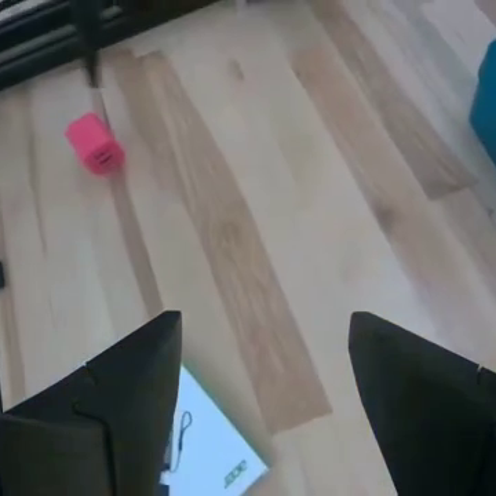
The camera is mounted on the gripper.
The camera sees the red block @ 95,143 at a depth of 37.8 cm.
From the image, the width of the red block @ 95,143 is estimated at 3.4 cm.
